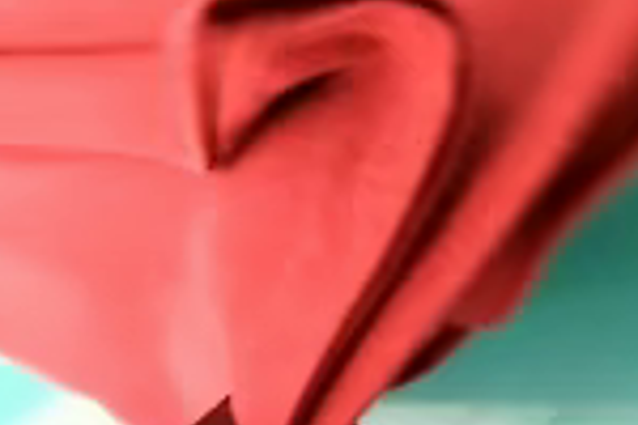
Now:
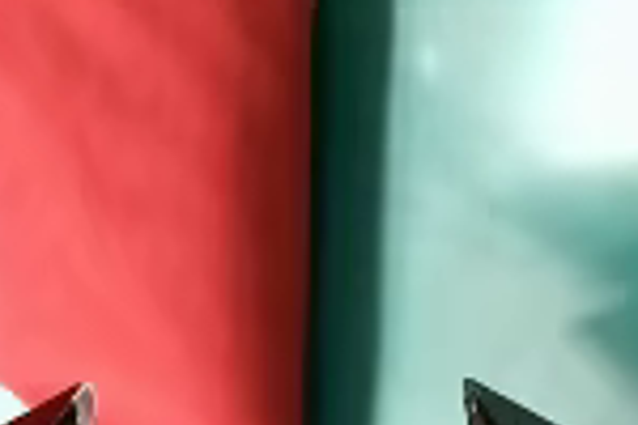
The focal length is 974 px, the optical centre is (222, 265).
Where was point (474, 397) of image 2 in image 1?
on the gripper
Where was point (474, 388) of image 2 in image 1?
on the gripper
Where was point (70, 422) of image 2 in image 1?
on the gripper
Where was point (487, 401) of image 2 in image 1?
on the gripper
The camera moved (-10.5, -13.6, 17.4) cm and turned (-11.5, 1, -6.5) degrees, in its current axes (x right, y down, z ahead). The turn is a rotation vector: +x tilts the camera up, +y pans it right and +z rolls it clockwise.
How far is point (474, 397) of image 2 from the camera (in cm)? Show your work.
In image 1: it moves with the camera, so can't triangulate
Estimated depth ≈ 16.1 cm
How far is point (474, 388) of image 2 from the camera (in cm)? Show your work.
In image 1: it moves with the camera, so can't triangulate
Estimated depth ≈ 16.4 cm
